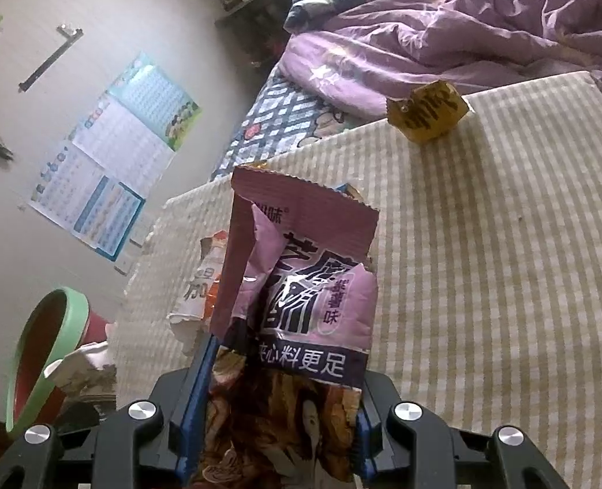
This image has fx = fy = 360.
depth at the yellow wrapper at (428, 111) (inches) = 9.8
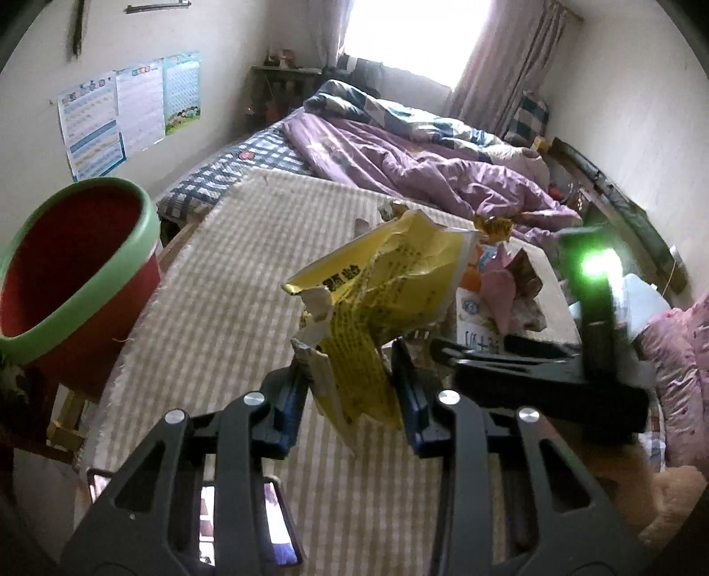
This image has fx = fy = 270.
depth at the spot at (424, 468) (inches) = 6.4
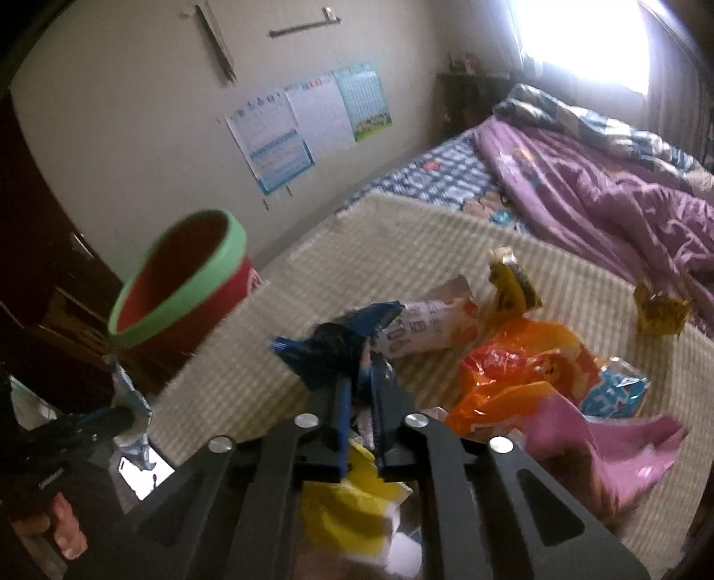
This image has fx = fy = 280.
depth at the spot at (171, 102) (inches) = 32.9
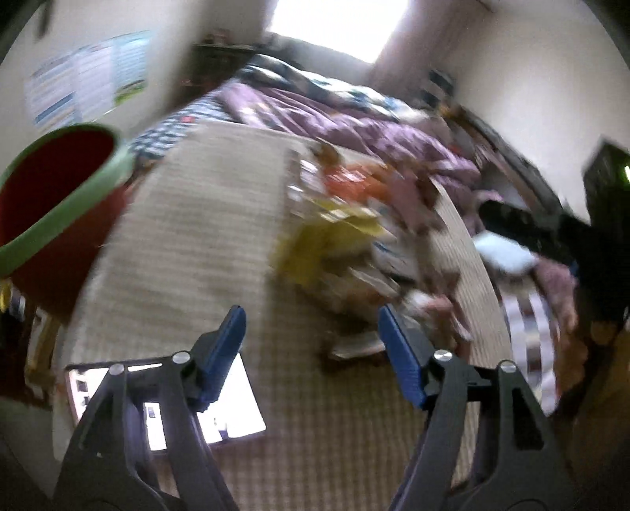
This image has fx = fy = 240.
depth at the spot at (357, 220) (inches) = 7.8
